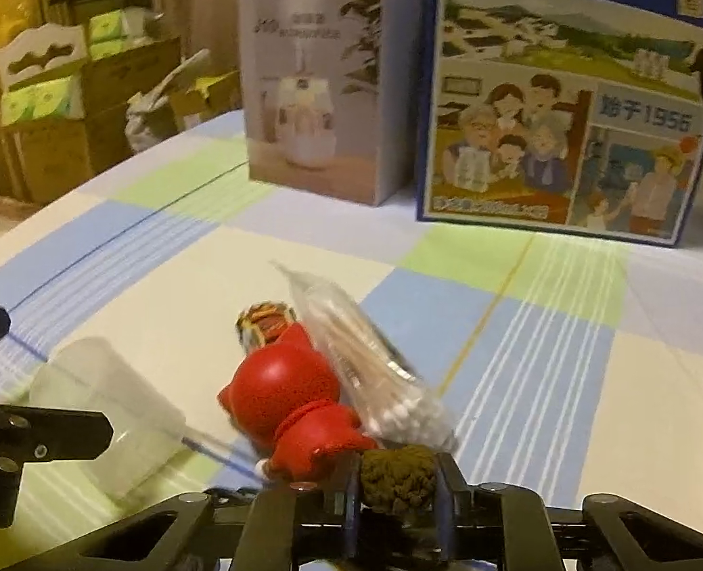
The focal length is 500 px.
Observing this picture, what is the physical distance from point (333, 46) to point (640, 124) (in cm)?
23.1

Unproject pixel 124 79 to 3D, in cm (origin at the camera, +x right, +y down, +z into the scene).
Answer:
(-53.7, -49.4, 104.3)

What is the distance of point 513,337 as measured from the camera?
274 millimetres

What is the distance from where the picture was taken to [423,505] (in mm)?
118

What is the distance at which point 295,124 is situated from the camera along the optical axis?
1.322ft

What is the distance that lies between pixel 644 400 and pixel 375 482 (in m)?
0.183

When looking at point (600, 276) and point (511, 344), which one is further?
point (600, 276)

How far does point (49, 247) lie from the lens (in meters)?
0.375

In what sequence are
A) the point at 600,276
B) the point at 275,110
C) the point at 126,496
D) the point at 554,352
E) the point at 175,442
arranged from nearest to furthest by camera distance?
the point at 126,496 < the point at 175,442 < the point at 554,352 < the point at 600,276 < the point at 275,110

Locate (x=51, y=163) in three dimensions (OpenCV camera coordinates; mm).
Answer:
(-716, -308, 1038)

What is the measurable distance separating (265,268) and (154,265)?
0.083 m

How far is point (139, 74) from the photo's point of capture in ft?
3.584

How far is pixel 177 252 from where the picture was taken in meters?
0.358

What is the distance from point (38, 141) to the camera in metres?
1.011

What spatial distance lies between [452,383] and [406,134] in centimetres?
23.9

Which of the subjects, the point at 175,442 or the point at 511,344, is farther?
the point at 511,344

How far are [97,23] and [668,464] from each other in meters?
1.546

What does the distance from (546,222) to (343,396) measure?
0.246m

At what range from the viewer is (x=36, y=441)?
5.31 inches

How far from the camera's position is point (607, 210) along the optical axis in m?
0.357

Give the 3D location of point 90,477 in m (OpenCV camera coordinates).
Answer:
(-0.121, 0.083, 0.197)

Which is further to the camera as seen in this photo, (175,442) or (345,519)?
(175,442)

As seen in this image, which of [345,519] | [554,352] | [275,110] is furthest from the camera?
[275,110]
